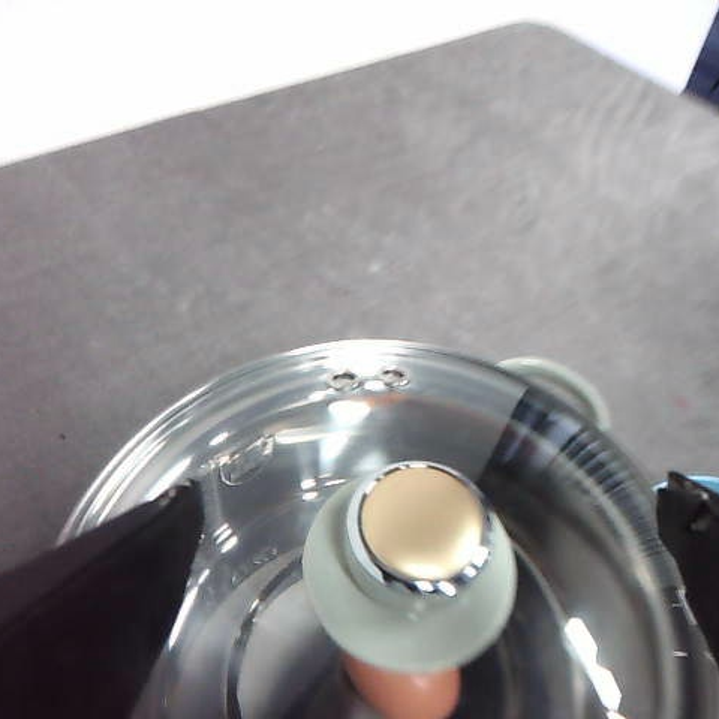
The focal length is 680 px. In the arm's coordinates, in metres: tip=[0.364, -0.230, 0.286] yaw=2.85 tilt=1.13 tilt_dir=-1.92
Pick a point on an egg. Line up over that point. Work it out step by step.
Egg: at (397, 695)
Spot straight below the gripper: below the image
Offset right in the image: about 0.007 m
Offset up in the image: about 0.035 m
Image right, in the arm's axes = (cos(yaw), sin(yaw)) = (cos(2.85), sin(2.85)) = (-0.958, 0.287)
Image up, in the arm's axes = (-sin(yaw), cos(yaw)) = (-0.287, -0.958)
Move = offset right * image right + offset up * image up = 0.007 * (-0.958, 0.287) + 0.035 * (-0.287, -0.958) = (-0.017, -0.032) m
Goal = tip + move = (0.364, -0.230) + (-0.017, -0.032) = (0.347, -0.262) m
Distance to move = sqrt((-0.017)^2 + (-0.032)^2) = 0.036 m
Already lined up (within 0.02 m)? 0.036 >= 0.02, so no
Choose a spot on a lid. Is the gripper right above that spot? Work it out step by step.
Lid: at (288, 433)
Spot straight below the gripper: below the image
Offset right in the image: about -0.051 m
Offset up in the image: about 0.127 m
Image right, in the arm's axes = (cos(yaw), sin(yaw)) = (cos(2.85), sin(2.85)) = (-0.958, 0.287)
Image up, in the arm's axes = (-sin(yaw), cos(yaw)) = (-0.287, -0.958)
Move = offset right * image right + offset up * image up = -0.051 * (-0.958, 0.287) + 0.127 * (-0.287, -0.958) = (0.012, -0.136) m
Goal = tip + move = (0.364, -0.230) + (0.012, -0.136) = (0.376, -0.366) m
Distance to move = sqrt(0.012^2 + (-0.136)^2) = 0.137 m
Lined up (within 0.02 m)? 0.137 >= 0.02, so no
